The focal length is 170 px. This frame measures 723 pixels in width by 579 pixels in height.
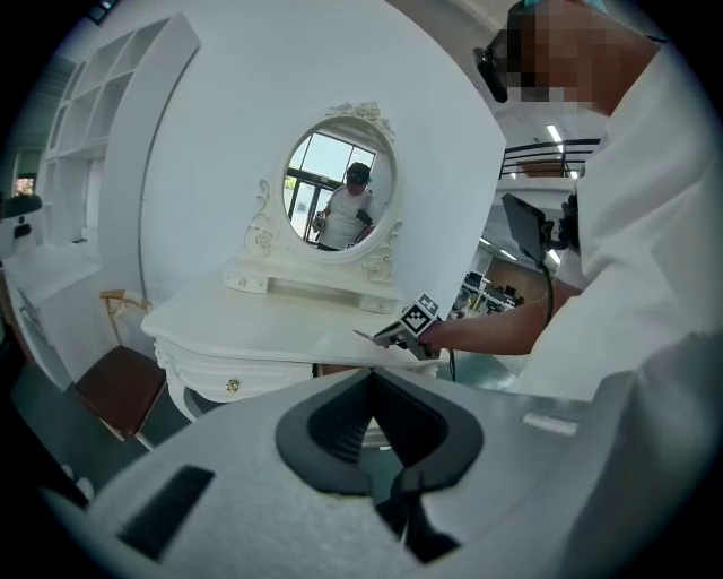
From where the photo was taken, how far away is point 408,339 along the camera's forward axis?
0.430 metres

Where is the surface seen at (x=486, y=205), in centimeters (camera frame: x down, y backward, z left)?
(-52.8, -88.7, -77.4)

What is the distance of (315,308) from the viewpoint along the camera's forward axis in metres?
0.642

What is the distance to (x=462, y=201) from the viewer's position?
826 mm

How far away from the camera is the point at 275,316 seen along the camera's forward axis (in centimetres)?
51.3

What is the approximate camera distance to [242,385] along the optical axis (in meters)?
0.349

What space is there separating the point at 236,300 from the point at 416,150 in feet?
3.178

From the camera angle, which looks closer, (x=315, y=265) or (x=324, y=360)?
(x=324, y=360)

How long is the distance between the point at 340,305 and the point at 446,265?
2.200 feet

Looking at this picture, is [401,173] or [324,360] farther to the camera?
[401,173]

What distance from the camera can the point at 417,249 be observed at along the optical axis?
849 millimetres

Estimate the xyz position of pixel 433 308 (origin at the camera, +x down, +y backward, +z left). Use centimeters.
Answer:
(4.8, -39.5, -16.6)

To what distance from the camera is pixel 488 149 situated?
2.424 ft

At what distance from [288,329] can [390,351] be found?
1.077ft

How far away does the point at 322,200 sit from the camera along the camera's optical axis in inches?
26.73

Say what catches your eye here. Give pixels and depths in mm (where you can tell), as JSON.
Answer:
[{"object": "table", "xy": [261, 329], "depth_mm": 436}, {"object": "oval mirror", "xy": [340, 193]}]

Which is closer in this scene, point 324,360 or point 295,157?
point 324,360

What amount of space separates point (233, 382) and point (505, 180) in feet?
14.726
